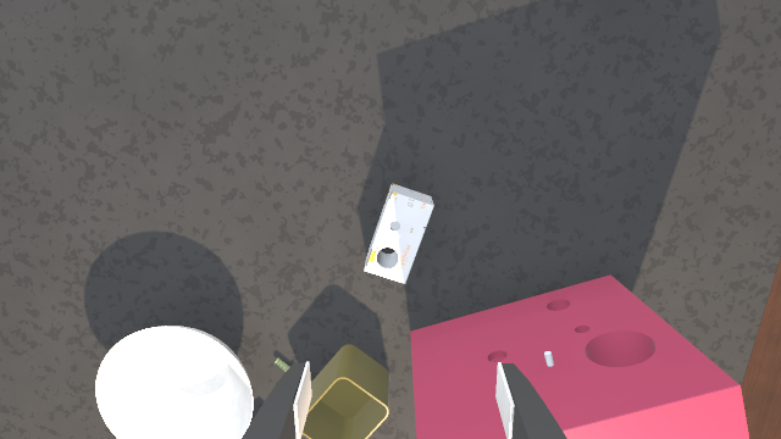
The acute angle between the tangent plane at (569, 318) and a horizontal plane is 90°.
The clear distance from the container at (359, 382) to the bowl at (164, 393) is 0.038 meters.
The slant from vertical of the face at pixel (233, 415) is 36°.
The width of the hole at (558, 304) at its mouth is 0.019 meters.
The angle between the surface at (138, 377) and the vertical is 39°.
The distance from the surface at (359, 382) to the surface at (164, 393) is 0.185 meters.
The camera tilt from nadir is 14°.
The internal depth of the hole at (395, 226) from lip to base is 0.006 meters.
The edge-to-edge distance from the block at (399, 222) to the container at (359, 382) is 0.084 meters.
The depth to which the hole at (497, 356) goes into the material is 0.005 meters.
